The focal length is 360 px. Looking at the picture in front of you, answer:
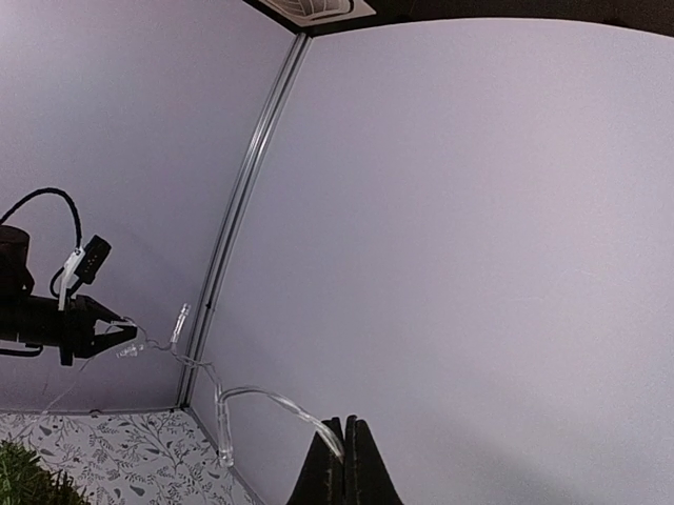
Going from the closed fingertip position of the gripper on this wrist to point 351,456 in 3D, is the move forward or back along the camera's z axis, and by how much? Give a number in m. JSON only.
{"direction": "back", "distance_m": 0.018}

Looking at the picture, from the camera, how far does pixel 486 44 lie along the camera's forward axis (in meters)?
0.436

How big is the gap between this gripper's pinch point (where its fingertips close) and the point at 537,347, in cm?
34.4

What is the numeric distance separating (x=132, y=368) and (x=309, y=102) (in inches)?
27.91

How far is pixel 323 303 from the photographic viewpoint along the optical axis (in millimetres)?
567

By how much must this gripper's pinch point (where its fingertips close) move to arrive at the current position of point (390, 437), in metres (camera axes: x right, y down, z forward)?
(0.071, 0.207, 0.356)

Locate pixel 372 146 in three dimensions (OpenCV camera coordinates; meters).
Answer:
(0.054, -0.164, 0.552)

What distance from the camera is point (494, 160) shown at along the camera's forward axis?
41.5 cm

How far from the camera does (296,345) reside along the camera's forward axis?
594 millimetres

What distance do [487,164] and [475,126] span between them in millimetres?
59

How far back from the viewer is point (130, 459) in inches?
21.08

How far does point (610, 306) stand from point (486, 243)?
16.8cm

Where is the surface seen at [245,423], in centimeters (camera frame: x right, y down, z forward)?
(-18.7, 35.0, 65.3)

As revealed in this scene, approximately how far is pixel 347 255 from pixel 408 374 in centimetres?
20.2

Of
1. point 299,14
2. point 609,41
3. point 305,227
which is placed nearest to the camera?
point 609,41

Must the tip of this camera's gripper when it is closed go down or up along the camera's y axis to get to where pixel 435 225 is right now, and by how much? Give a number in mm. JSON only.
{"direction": "up", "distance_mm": 85}

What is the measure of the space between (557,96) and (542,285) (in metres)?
0.237

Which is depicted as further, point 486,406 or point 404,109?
point 404,109

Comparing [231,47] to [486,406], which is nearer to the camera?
[486,406]

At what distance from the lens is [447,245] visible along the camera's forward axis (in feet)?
1.460

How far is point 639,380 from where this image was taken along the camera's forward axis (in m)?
0.265

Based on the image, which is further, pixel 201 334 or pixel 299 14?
pixel 299 14

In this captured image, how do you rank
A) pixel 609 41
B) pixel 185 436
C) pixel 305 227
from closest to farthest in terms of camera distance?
pixel 609 41
pixel 305 227
pixel 185 436

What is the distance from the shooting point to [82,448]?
493 mm

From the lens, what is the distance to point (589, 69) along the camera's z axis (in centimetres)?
33.4

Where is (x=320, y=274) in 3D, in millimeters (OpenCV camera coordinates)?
(-29, 39, 582)

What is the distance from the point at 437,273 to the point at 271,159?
1.461 feet
